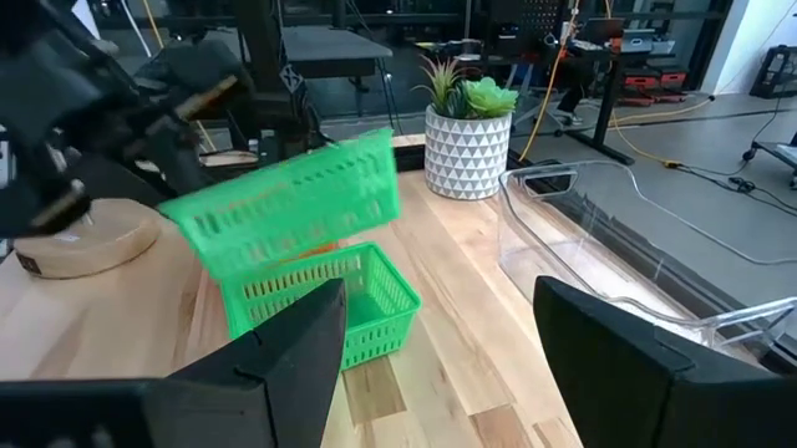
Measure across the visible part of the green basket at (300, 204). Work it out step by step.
True size ~ 5.5 cm
Opposite edges: (274, 166), (303, 252)
Size in pixels = sqrt((303 - 274)**2 + (252 - 166)**2) = 91 px
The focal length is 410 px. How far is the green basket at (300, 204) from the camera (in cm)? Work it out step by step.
Distance = focal length * true size / size in pixels = 410 * 5.5 / 91 = 24.8 cm
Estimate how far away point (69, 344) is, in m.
0.374
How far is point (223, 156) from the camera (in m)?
0.755
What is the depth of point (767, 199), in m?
2.756
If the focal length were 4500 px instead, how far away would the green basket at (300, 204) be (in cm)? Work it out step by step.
Distance = focal length * true size / size in pixels = 4500 * 5.5 / 91 = 272.0 cm
